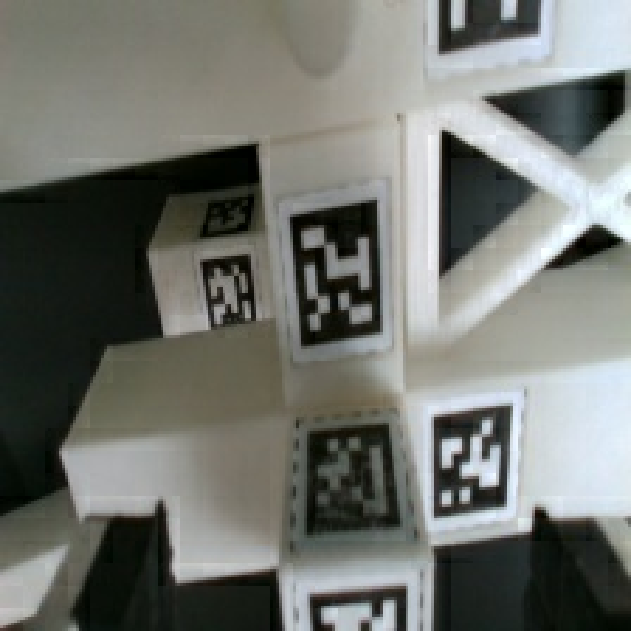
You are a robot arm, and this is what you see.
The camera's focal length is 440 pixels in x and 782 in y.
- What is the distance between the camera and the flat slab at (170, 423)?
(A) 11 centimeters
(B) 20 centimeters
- (A)
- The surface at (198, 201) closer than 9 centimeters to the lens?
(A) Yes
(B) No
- (B)
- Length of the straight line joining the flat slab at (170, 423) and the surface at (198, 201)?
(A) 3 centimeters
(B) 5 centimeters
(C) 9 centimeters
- (C)
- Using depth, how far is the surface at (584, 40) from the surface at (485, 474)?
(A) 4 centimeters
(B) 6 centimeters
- (B)
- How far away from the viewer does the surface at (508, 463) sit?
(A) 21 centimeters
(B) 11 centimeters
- (B)
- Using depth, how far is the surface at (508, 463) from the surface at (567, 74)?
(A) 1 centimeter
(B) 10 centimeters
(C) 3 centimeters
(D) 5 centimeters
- (D)
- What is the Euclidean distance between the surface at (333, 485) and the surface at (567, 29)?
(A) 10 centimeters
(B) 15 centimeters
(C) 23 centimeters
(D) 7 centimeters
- (D)
